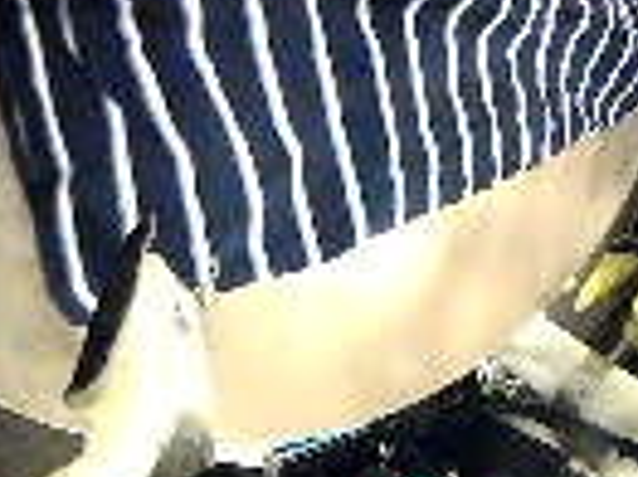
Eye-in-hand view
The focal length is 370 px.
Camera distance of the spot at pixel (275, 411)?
About 27.9 centimeters.

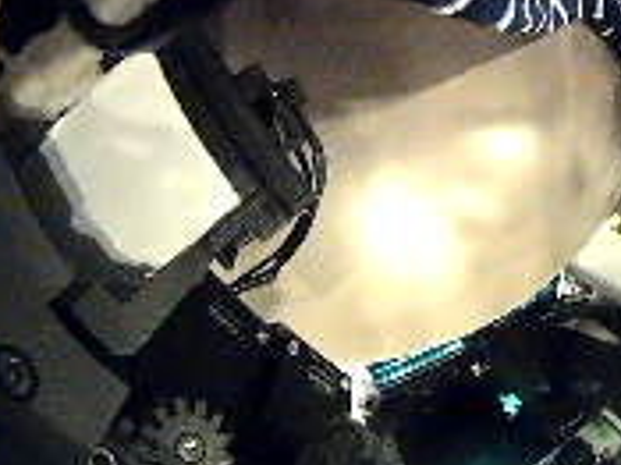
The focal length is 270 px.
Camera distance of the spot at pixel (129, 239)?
About 15.1 centimeters.

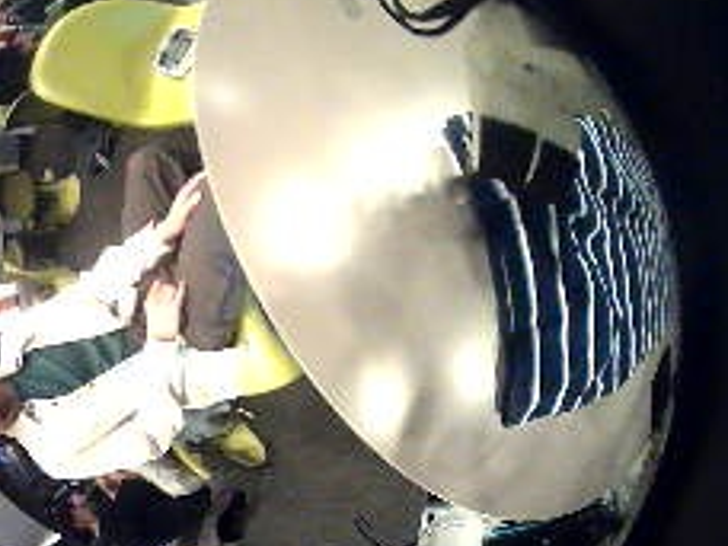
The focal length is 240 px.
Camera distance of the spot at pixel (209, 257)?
About 38.8 centimeters.

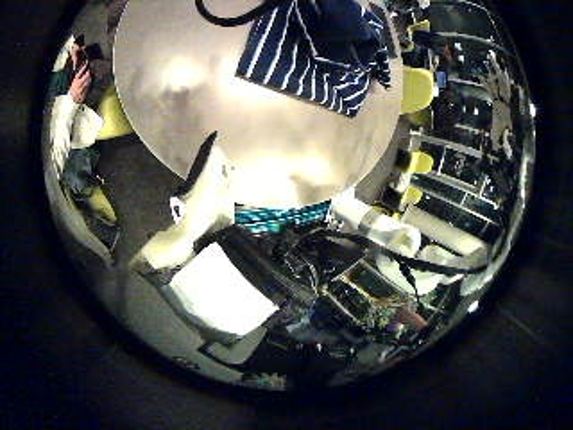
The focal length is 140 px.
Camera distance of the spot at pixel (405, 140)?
About 258.7 centimeters.

